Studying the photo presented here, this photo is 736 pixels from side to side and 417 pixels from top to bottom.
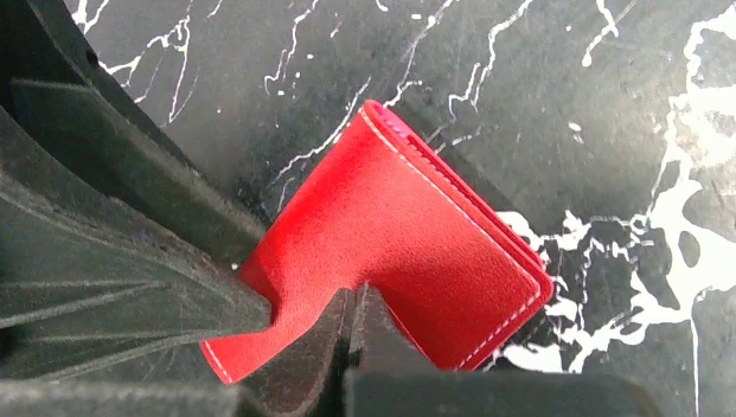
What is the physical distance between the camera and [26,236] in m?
0.123

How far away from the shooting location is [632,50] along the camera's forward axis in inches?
5.26

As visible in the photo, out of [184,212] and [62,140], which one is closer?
[62,140]

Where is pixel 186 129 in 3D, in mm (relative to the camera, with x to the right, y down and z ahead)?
(-72, -31, 208)

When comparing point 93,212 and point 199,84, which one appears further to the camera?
point 199,84

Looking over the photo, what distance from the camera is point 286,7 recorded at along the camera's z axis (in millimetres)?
185

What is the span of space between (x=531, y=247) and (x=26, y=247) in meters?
0.131

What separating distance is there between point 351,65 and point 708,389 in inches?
5.48

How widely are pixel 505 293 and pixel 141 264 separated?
0.096 m

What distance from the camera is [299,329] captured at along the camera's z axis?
0.538ft

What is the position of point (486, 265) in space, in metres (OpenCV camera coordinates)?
(0.032, 0.015, 0.135)

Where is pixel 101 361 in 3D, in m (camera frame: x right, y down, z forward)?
(-0.075, 0.043, 0.144)

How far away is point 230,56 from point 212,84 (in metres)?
0.013

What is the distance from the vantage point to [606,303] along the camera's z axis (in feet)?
0.447

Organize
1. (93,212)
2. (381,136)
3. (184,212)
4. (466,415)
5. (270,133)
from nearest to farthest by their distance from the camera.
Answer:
(466,415)
(93,212)
(381,136)
(184,212)
(270,133)

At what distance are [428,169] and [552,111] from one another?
3.9cm

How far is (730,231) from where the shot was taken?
0.123 m

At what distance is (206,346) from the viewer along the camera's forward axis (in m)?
0.182

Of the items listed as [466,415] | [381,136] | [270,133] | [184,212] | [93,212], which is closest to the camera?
[466,415]

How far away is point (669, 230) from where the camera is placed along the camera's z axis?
5.09 inches

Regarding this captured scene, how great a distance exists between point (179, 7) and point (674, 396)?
0.216 m

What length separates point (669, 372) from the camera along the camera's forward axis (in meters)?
0.129

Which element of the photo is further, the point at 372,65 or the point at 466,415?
the point at 372,65
